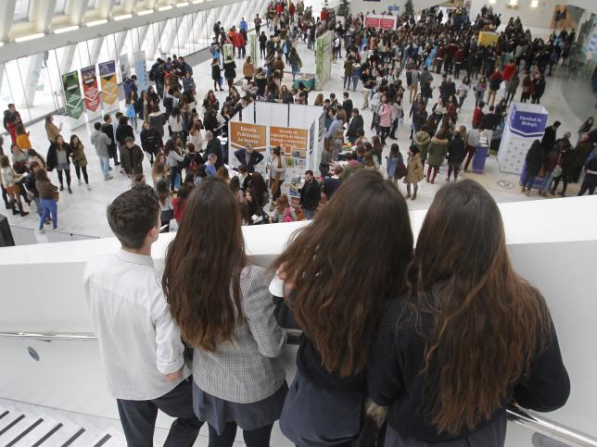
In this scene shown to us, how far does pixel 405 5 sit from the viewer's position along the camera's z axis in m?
30.0

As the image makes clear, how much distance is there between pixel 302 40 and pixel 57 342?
92.1 ft

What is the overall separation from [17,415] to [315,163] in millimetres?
7256

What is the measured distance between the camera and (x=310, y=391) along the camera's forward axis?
1.69 m

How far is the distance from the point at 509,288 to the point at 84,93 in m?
14.5

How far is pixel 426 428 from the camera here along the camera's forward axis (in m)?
1.46

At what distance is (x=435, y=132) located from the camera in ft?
40.4

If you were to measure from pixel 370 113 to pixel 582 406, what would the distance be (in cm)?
1509

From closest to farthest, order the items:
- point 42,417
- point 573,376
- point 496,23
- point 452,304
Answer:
1. point 452,304
2. point 573,376
3. point 42,417
4. point 496,23

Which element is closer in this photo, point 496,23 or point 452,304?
point 452,304

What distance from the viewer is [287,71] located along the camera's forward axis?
21.5 meters

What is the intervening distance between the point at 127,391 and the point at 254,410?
2.02ft

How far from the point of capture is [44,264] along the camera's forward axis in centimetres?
284

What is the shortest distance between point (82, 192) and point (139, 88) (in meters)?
5.77

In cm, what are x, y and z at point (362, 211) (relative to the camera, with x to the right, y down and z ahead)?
(18, -3, 137)

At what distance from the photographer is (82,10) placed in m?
17.0

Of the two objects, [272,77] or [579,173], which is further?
[272,77]

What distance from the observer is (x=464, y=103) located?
1775 cm

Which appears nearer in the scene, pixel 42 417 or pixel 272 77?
pixel 42 417

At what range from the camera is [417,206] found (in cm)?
1017

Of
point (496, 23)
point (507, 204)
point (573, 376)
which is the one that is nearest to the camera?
point (573, 376)

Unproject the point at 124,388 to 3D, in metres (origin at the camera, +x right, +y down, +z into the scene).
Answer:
(-0.78, 0.74, 2.24)

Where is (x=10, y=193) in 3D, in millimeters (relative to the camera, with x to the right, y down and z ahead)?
(-5443, -557, 9611)
